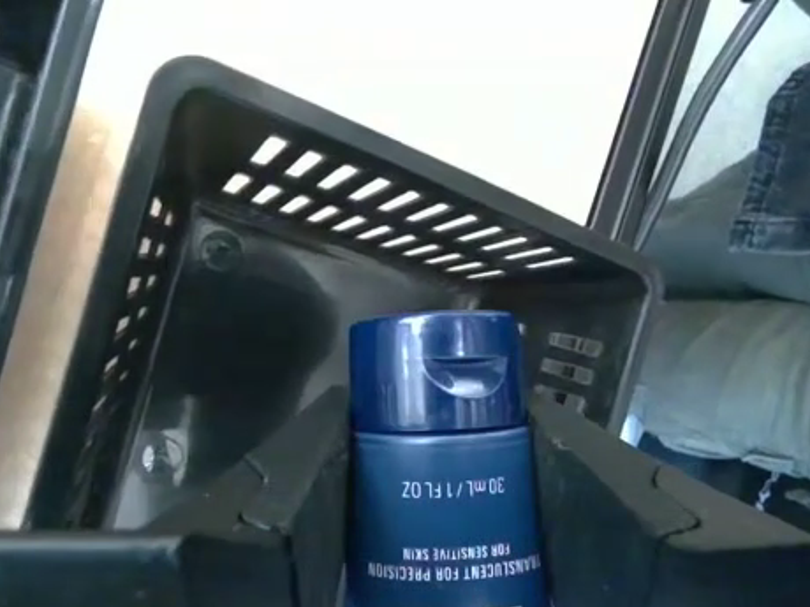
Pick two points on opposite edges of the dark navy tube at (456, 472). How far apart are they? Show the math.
Actual size: about 2.8 cm
Endpoints: (351, 472), (536, 472)
Size in the image = 536 - 351 = 185 px
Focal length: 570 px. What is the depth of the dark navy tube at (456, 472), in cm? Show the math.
Depth = focal length * actual size / size in the image = 570 * 2.8 / 185 = 8.6 cm
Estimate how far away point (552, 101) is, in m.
0.192
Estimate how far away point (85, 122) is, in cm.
13.2
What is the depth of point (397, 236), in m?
0.141
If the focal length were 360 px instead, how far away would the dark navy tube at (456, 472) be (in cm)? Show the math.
Depth = focal length * actual size / size in the image = 360 * 2.8 / 185 = 5.4 cm
